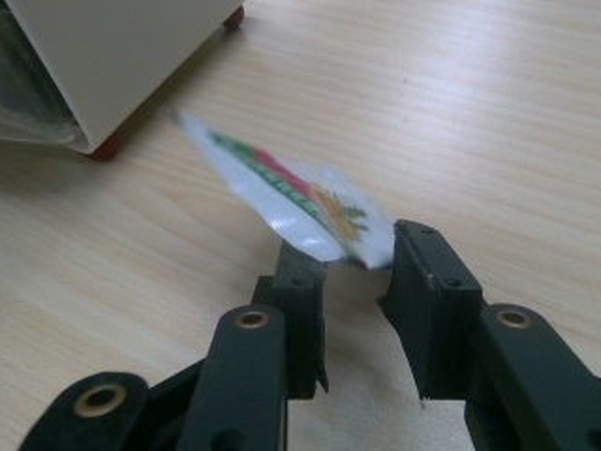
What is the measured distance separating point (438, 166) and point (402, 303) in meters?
0.101

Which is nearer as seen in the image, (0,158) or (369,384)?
(369,384)

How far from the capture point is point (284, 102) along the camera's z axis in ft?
0.676

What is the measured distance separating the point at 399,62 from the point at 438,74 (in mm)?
23

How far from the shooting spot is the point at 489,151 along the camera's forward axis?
0.180 m

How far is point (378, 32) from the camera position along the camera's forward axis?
0.243 m

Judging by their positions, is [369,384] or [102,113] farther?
[102,113]

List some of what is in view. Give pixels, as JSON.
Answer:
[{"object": "sachet", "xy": [290, 192]}]

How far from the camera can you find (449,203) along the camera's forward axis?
0.163 meters

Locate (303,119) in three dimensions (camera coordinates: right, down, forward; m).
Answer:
(0.002, -0.051, 0.198)

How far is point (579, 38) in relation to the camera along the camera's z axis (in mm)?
232

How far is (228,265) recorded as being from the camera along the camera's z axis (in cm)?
15.1

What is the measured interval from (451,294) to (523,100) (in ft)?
0.563

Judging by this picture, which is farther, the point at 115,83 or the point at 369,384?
the point at 115,83

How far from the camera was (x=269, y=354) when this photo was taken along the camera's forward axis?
2.44 inches

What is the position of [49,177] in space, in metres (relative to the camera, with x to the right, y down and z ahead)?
(-0.109, -0.021, 0.183)

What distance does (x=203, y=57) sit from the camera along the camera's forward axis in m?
0.233

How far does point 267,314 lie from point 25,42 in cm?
12.2
